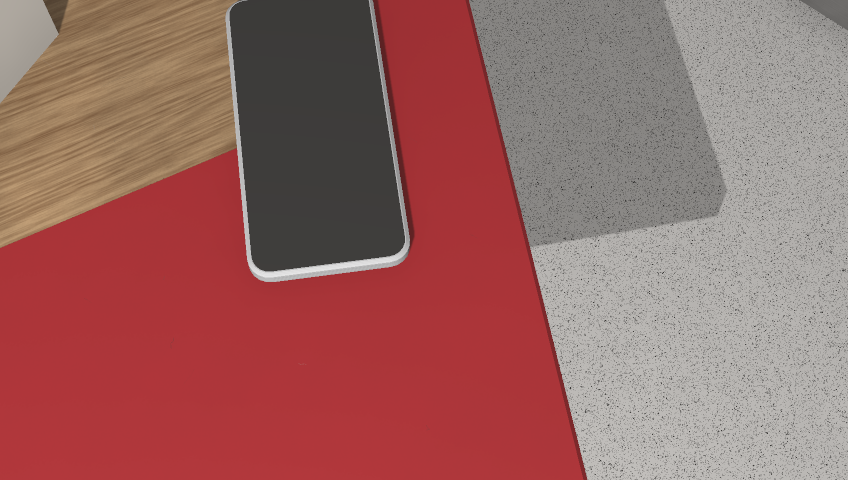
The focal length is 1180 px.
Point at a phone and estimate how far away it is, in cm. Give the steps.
Pixel: (314, 139)
Edge pixels: (237, 142), (392, 128)
Size in the image = sqrt((392 - 237)^2 + (142 - 128)^2) = 156 px
Physical size: about 6.8 cm
Depth = focal length * physical size / size in the image = 1180 * 6.8 / 156 = 51.4 cm
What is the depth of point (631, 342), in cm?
138.4
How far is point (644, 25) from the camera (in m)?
1.574
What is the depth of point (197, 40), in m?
0.544
